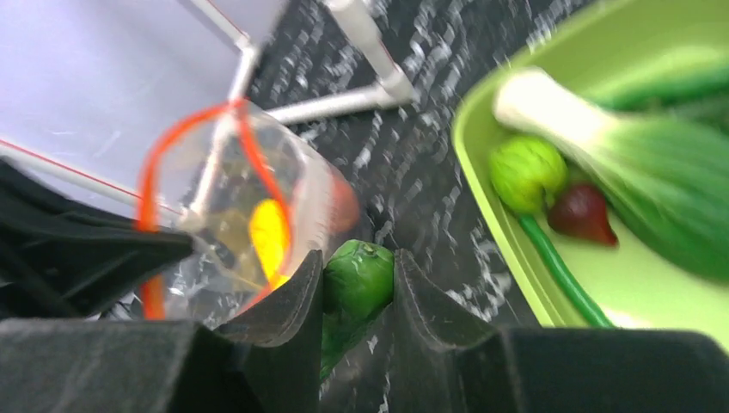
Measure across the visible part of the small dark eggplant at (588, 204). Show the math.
True size ≈ 4.7 cm
Edges: (580, 238), (593, 185)
Size in the image = √((593 − 580)² + (238 − 185)²) = 55 px
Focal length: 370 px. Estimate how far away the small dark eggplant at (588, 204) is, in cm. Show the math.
Depth = focal length × true size / size in the image = 370 × 4.7 / 55 = 31.6 cm
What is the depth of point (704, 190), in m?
0.26
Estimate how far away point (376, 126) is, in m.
0.53
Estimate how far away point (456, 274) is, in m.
0.39
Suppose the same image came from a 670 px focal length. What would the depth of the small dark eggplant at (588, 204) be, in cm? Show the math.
Depth = focal length × true size / size in the image = 670 × 4.7 / 55 = 57.3 cm
